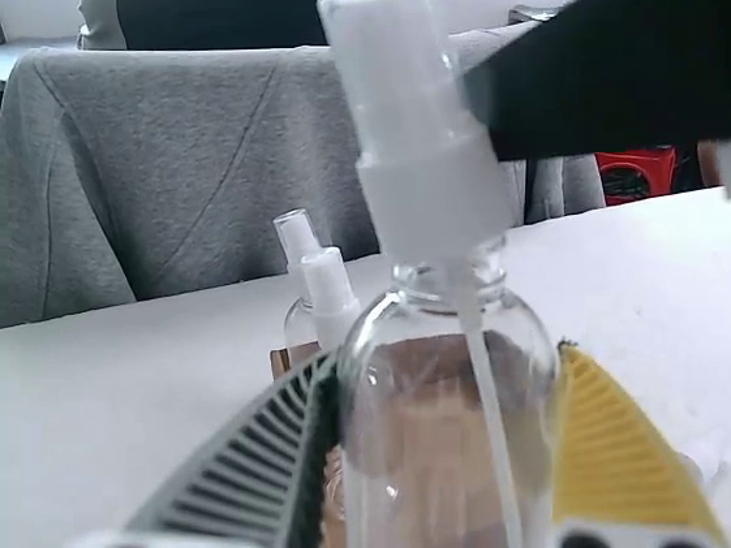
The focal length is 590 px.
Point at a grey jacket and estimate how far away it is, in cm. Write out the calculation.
Pixel: (151, 164)
Edge pixels: (143, 52), (189, 290)
Apparent size = sqrt((189 - 143)^2 + (290 - 52)^2) = 242 px
Actual size: about 20.8 cm
Depth = focal length * actual size / apparent size = 590 * 20.8 / 242 = 50.7 cm
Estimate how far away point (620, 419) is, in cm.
9.4
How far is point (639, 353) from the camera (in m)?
0.395
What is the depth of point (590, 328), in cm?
42.2
